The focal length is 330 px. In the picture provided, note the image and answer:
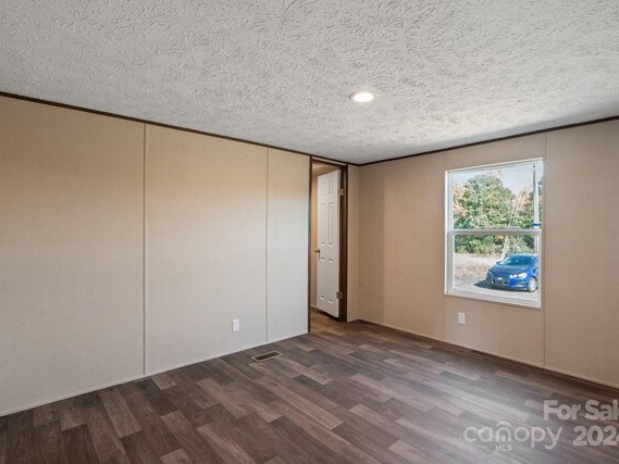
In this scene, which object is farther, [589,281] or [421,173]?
[421,173]

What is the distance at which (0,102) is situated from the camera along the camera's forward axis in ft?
7.68

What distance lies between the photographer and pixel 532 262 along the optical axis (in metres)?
3.32

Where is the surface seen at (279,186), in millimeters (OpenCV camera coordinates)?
(-374, -558, 3973)

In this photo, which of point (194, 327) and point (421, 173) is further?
point (421, 173)

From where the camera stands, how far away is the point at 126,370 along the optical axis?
9.39ft

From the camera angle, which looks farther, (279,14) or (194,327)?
(194,327)

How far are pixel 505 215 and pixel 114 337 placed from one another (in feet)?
13.1

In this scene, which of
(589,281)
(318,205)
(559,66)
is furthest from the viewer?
(318,205)

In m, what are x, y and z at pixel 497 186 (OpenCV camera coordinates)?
(2.07, -0.50, 3.58)

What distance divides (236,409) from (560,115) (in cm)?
358

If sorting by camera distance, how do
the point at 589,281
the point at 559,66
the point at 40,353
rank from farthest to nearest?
the point at 589,281, the point at 40,353, the point at 559,66

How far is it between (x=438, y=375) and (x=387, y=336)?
115 cm

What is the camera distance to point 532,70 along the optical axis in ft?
6.56

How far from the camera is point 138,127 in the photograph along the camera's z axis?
9.62ft

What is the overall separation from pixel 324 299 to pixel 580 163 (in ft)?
11.8

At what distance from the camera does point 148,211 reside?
9.78 feet

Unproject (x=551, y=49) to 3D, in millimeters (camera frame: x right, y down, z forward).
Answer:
(1309, -991, 1770)

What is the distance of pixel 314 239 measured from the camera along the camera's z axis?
5723mm

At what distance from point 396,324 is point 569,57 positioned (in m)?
3.44

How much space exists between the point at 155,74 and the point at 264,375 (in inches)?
103

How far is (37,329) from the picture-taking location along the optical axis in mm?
2455

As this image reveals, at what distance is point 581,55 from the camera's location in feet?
6.01
